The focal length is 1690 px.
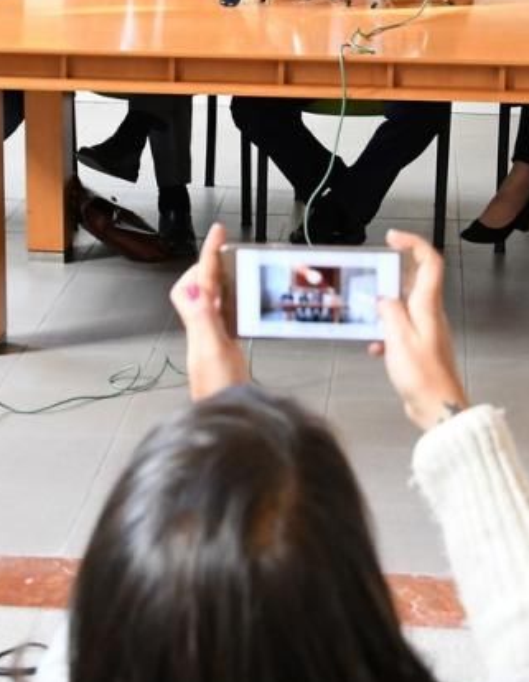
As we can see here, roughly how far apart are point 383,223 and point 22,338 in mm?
1339

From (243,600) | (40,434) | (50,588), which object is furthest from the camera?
(40,434)

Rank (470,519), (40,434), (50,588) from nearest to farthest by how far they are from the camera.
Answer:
(470,519) < (50,588) < (40,434)

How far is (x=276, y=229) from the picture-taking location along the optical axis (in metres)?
4.54

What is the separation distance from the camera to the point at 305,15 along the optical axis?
3.83 m

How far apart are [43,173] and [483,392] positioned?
1380mm

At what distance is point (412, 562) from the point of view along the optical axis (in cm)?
271

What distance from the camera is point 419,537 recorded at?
2787 mm

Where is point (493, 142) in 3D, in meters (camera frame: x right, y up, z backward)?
(0.78, 0.67, -5.71)

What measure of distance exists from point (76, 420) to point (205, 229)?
1478 mm

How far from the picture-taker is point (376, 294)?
144 centimetres

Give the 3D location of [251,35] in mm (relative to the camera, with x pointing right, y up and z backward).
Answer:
(-28, 640, -3518)

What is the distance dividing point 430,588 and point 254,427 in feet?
5.77

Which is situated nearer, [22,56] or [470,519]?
[470,519]

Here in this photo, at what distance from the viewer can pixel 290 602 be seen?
0.86 m

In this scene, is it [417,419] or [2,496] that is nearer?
[417,419]

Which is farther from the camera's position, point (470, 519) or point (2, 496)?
point (2, 496)

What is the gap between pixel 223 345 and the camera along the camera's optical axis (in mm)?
1314

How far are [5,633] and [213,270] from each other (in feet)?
4.09

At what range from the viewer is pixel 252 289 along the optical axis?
4.71 ft

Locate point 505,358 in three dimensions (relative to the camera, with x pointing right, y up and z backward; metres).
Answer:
(0.52, -0.04, -3.63)

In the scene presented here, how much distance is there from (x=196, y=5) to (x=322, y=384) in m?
1.04

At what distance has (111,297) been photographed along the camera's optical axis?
3988 millimetres
